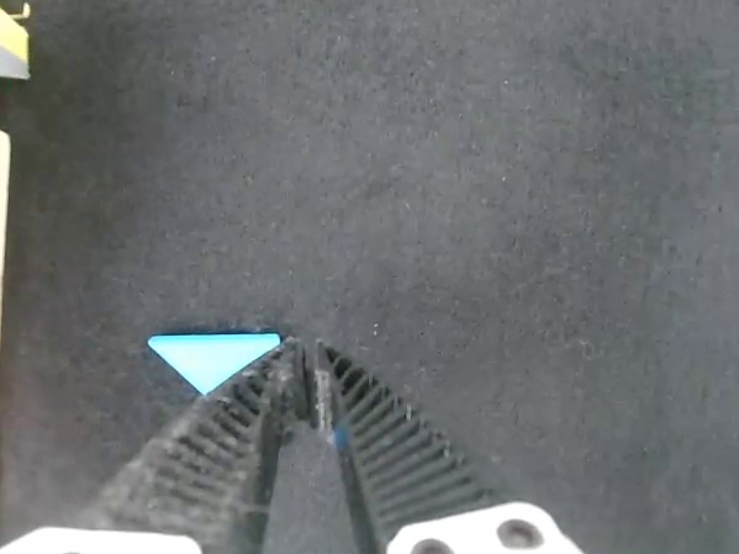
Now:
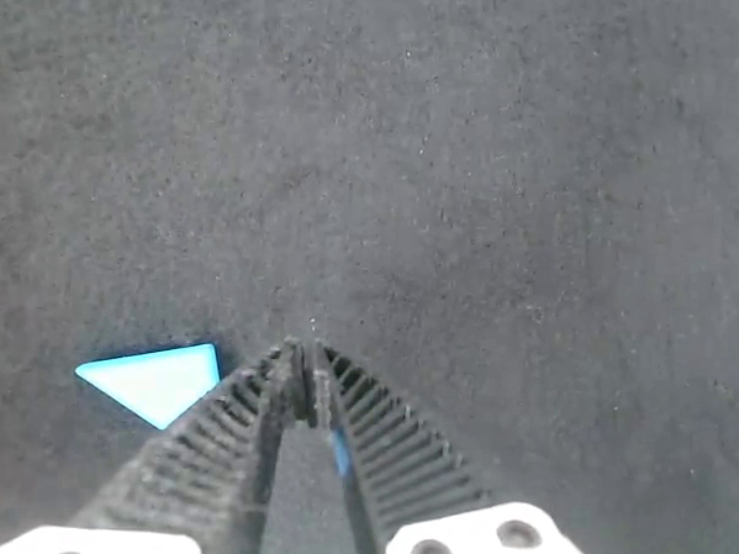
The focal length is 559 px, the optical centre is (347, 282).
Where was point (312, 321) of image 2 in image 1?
[375, 326]
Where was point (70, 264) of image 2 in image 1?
[154, 238]
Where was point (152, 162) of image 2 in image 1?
[246, 150]
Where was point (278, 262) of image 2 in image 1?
[351, 265]
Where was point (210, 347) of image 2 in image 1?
[276, 337]
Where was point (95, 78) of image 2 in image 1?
[203, 60]
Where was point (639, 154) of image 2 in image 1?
[706, 212]
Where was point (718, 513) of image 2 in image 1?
out of view
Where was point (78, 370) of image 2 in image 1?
[149, 341]
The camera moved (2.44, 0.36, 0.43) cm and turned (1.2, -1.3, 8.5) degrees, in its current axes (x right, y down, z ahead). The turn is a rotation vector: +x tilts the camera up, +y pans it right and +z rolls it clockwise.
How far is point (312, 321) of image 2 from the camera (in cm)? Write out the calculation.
Match in image 1: (375, 326)
Lens distortion: small
Without the rotation = (375, 326) rotated by (-1.2, 1.3, -8.5) degrees = (395, 332)
Disparity in x = 395 - 312 = 83 px
Pixels from centre = 395 - 347 = 48 px
Depth = (focal length * move right - pixels from centre * move ahead) / disparity = (559 * 2.44 - 48 * 0.43) / 83 = (1363.96 - 20.64) / 83 = 1343.32 / 83 = 16.2 cm
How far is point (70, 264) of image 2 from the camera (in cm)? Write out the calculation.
Match in image 1: (154, 238)
Lens distortion: small
Without the rotation = (154, 238) rotated by (-1.2, 1.3, -8.5) degrees = (165, 278)
Disparity in x = 165 - 70 = 95 px
Pixels from centre = 165 - 347 = -182 px
Depth = (focal length * move right - pixels from centre * move ahead) / disparity = (559 * 2.44 - (-182) * 0.43) / 95 = (1363.96 - (-78.26)) / 95 = 1442.22 / 95 = 15.2 cm
